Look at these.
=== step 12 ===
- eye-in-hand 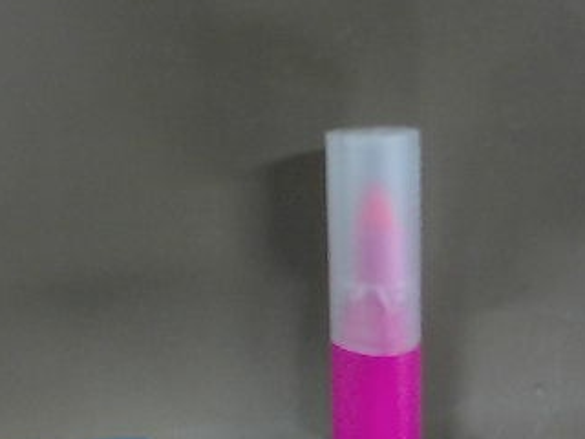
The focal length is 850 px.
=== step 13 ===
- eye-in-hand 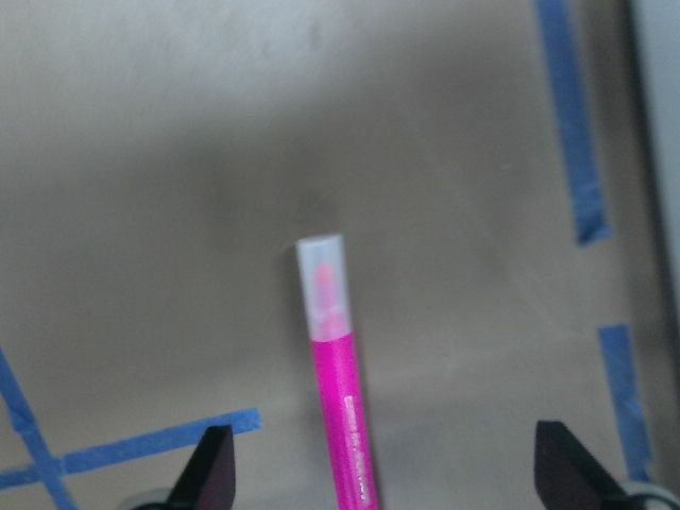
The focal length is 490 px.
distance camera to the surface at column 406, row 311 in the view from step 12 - 13.8 centimetres.
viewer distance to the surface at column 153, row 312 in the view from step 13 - 23.0 centimetres.
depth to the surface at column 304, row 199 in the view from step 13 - 21.5 centimetres.
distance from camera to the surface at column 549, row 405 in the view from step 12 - 16.2 centimetres.
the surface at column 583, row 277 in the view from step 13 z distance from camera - 21.4 centimetres.
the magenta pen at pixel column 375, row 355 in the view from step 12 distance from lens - 13.8 centimetres.
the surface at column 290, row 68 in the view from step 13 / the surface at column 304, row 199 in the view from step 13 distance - 5.4 centimetres.
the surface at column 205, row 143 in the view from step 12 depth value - 16.0 centimetres.
